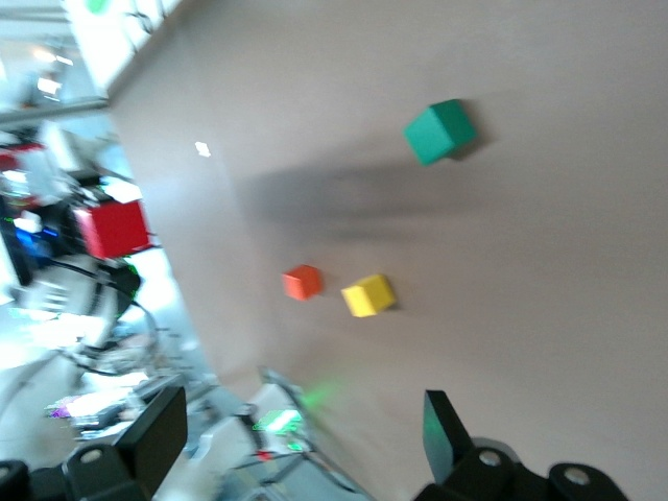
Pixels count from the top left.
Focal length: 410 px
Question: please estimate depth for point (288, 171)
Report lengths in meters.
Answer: 0.727 m

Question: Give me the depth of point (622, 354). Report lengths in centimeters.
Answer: 41.5 cm

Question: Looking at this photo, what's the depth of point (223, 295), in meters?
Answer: 1.216 m

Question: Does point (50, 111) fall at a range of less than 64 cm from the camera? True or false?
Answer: False

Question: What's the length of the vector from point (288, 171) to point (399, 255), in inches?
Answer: 10.4 in

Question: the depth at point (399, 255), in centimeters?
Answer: 60.2 cm

